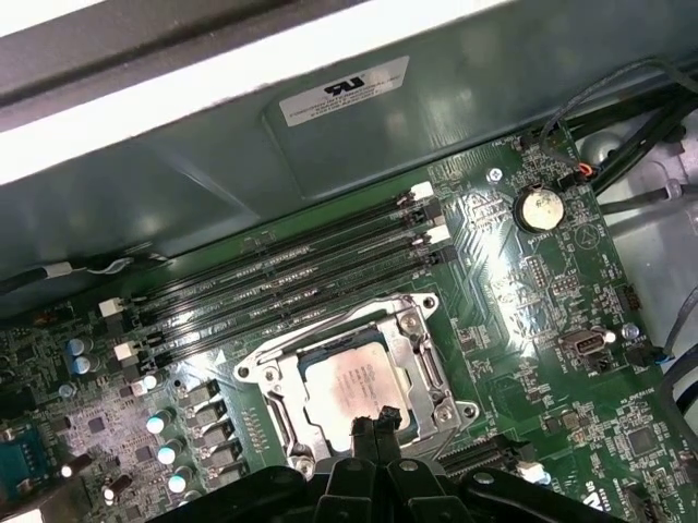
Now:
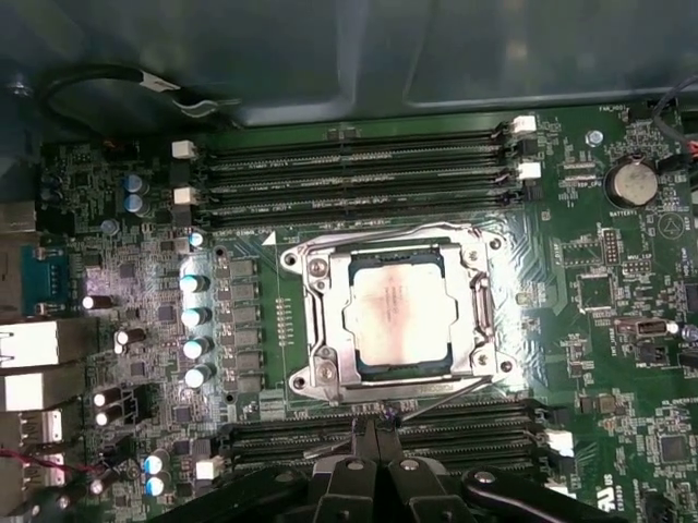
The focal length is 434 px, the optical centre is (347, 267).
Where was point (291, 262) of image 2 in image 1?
[245, 373]
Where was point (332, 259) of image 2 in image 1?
[280, 363]
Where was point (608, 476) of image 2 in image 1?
[589, 483]
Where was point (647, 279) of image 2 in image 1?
[578, 293]
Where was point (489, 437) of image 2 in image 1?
hidden
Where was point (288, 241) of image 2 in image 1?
[237, 355]
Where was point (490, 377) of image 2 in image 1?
[456, 428]
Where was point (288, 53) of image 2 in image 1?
[173, 215]
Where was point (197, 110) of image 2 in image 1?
[113, 268]
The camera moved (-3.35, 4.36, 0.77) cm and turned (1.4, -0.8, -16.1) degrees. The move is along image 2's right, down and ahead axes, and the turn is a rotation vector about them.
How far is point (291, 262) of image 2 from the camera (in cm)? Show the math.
In image 1: (245, 373)
Lens distortion: small
Corrected for the turn = (245, 373) rotated by (-1.4, 0.8, 16.1) degrees = (224, 352)
Shift in y = 352 − 262 = 90 px
Pixels from centre = 352 − 267 = 85 px
Depth = (focal length × move down − pixels from centre × move ahead) / shift = (434 × 4.36 − 85 × 0.77) / 90 = (1892.24 − 65.45) / 90 = 1826.79 / 90 = 20.3 cm
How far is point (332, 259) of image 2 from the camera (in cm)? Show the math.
In image 1: (280, 363)
Lens distortion: small
Corrected for the turn = (280, 363) rotated by (-1.4, 0.8, 16.1) degrees = (260, 352)
Shift in y = 352 − 259 = 93 px
Pixels from centre = 352 − 267 = 85 px
Depth = (focal length × move down − pixels from centre × move ahead) / shift = (434 × 4.36 − 85 × 0.77) / 93 = (1892.24 − 65.45) / 93 = 1826.79 / 93 = 19.6 cm
